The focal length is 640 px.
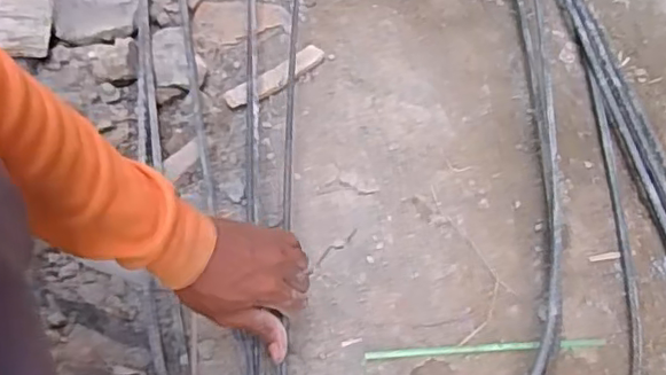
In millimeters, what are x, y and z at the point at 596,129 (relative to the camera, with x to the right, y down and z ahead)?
(331, -73, 778)

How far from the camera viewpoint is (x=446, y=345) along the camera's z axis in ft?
1.99

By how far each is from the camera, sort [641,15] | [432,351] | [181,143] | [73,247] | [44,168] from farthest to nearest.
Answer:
[641,15], [181,143], [432,351], [73,247], [44,168]

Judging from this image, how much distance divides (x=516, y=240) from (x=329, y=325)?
22.0 cm

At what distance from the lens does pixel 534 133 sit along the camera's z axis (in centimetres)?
77.8

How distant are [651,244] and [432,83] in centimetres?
33.7

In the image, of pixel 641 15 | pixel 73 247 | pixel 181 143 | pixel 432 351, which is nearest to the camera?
pixel 73 247

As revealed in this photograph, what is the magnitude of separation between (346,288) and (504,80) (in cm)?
37.2

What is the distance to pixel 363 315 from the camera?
0.64 m

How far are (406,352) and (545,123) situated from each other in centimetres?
31.6

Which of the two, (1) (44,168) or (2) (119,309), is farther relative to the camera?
(2) (119,309)

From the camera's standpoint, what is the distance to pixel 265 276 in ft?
1.73

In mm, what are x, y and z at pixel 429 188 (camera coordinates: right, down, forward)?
(110, 1, 722)

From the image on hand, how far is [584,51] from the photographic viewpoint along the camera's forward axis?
0.86 m

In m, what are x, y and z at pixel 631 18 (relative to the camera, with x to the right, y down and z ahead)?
(0.438, -0.248, 0.904)

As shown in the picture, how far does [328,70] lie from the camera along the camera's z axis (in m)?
0.86

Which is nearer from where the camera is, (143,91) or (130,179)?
(130,179)

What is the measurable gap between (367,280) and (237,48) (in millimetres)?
415

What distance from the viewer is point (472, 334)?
614 millimetres

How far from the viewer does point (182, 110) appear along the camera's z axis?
0.84 meters

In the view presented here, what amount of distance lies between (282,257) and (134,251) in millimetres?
121

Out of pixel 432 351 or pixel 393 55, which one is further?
pixel 393 55

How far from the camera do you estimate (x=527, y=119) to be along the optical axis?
797 millimetres
